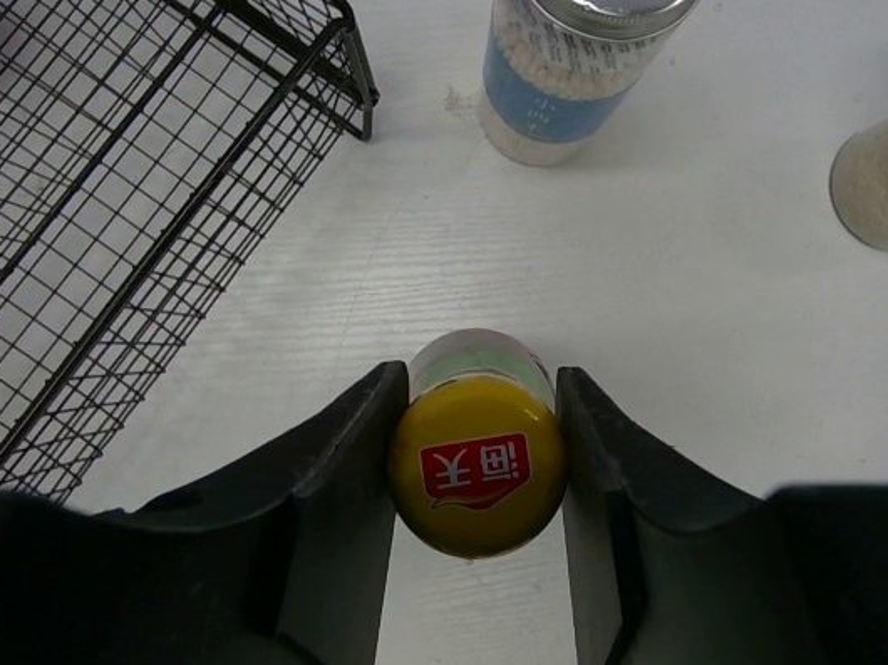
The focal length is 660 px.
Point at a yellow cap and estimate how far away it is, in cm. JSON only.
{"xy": [478, 453], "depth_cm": 11.5}
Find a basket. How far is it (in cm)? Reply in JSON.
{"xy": [133, 223], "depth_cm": 29.1}
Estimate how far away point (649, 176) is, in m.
0.317
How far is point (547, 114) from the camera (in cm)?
24.1
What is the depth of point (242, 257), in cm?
29.6
